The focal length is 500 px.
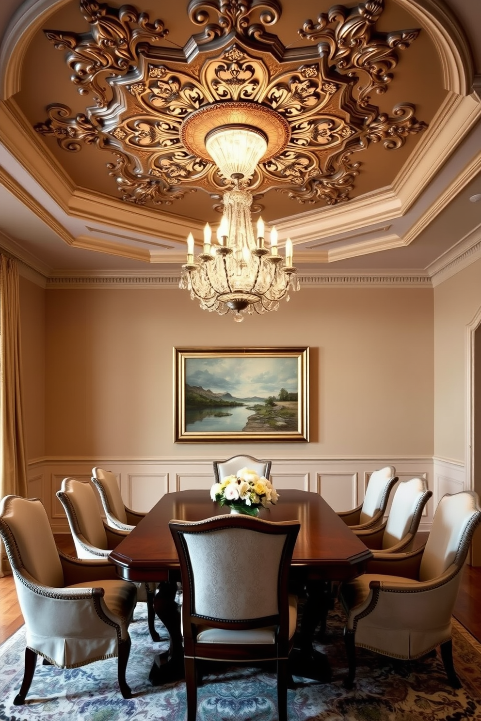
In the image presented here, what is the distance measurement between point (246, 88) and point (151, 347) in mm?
3623

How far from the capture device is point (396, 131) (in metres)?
3.21

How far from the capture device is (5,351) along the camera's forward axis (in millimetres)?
4699

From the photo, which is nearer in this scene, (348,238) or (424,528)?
(348,238)

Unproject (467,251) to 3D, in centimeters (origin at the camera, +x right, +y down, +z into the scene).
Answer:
(219, -105, 485)

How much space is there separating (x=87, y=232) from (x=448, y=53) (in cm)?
347

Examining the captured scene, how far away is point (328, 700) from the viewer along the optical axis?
252 centimetres

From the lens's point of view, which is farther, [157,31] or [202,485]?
[202,485]

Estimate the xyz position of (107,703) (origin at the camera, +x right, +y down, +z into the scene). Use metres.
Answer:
(-0.67, 1.73, 2.53)

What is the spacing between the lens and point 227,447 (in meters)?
5.85

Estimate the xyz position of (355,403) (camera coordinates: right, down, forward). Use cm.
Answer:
(135, 51, 589)

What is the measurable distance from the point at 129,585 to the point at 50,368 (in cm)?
359

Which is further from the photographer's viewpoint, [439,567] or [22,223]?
[22,223]

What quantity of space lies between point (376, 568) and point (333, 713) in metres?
0.91

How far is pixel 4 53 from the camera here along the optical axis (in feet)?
7.53

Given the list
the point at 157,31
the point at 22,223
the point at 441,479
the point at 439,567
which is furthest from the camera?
the point at 441,479

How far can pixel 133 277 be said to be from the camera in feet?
19.5

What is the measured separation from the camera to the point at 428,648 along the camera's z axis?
2621 millimetres

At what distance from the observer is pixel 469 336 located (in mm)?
4848

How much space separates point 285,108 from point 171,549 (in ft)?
8.38

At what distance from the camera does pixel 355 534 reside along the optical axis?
326 centimetres

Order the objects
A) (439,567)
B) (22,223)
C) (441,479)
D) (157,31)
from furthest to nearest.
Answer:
(441,479) → (22,223) → (439,567) → (157,31)

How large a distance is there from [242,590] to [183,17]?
2603mm
